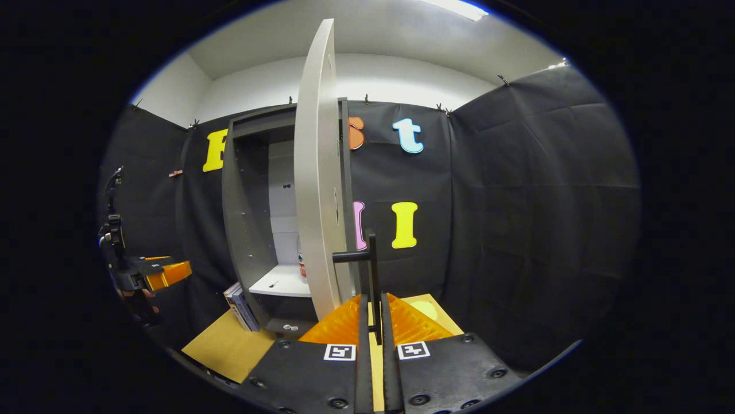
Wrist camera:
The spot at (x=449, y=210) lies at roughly 0.999 metres from the camera.
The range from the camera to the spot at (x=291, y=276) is 0.511 metres.
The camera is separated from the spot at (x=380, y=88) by 0.923 metres.
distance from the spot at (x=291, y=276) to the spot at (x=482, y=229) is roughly 0.859 metres
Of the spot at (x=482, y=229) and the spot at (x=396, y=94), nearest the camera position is the spot at (x=482, y=229).
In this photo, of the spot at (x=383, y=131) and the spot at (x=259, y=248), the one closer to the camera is the spot at (x=259, y=248).
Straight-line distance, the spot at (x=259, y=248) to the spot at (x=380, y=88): 1.186 metres.
